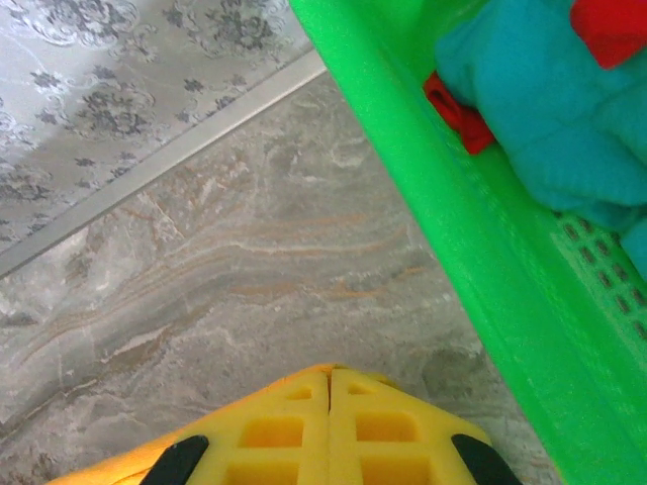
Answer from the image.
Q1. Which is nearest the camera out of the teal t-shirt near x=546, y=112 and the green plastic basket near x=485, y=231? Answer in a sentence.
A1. In the comparison between the teal t-shirt near x=546, y=112 and the green plastic basket near x=485, y=231, the closer to the camera is the green plastic basket.

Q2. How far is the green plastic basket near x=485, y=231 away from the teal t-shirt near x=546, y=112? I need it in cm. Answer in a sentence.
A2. Going straight from the green plastic basket near x=485, y=231 to the teal t-shirt near x=546, y=112 covers 8 cm.

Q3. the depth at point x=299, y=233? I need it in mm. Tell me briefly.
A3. From the lens, point x=299, y=233 is about 237 mm away.

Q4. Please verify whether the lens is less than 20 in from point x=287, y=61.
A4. Yes

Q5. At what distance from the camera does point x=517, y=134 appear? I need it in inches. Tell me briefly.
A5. The depth of point x=517, y=134 is 6 in.

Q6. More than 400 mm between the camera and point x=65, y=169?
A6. No

